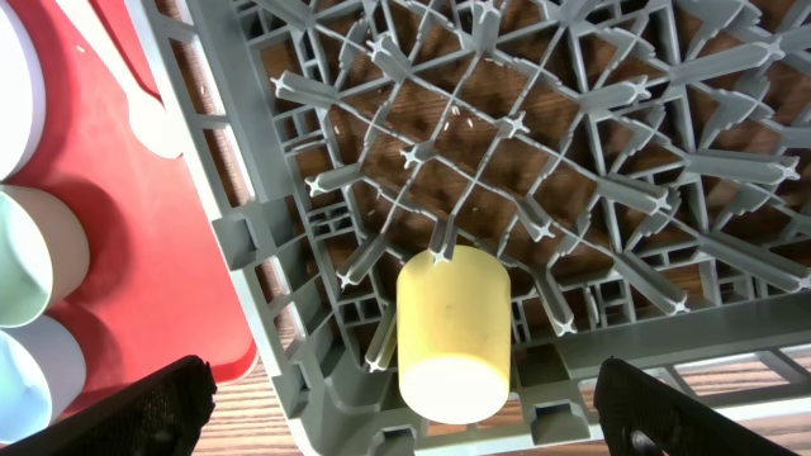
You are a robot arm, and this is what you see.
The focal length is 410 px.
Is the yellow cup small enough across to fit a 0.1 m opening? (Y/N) Y
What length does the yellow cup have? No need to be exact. 0.09 m
